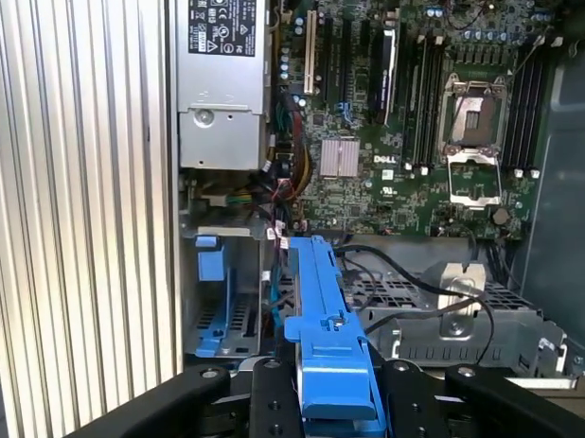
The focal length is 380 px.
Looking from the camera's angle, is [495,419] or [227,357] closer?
[495,419]

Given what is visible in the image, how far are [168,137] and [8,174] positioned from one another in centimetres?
34.4

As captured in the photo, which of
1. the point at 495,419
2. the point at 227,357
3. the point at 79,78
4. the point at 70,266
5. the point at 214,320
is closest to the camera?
the point at 495,419

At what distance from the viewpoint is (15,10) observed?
43.8cm

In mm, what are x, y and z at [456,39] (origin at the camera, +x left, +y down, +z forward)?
(-190, -208, 434)

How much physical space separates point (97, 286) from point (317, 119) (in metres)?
0.373

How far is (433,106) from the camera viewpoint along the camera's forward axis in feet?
1.462

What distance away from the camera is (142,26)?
45.2cm

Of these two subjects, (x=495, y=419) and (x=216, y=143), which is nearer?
(x=495, y=419)

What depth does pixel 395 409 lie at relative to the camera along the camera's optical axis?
8.7 cm

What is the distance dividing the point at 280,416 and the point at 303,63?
41.6 centimetres

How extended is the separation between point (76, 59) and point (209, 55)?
269 millimetres

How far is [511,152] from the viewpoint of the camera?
460 millimetres

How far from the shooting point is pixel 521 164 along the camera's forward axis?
0.460m

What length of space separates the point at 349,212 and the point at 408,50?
0.655 ft

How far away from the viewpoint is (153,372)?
0.537 m

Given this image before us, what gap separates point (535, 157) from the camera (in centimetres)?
46.1

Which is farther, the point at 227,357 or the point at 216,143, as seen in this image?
the point at 227,357

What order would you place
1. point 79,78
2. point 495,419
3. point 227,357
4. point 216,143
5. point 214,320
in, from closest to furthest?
1. point 495,419
2. point 216,143
3. point 227,357
4. point 214,320
5. point 79,78

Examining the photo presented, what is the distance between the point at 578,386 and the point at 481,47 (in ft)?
1.228

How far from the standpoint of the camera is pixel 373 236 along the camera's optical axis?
49.0cm

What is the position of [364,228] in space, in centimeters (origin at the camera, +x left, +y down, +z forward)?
(-9.2, 1.2, 47.8)

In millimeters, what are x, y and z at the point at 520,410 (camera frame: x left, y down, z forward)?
(-56, 47, 91)
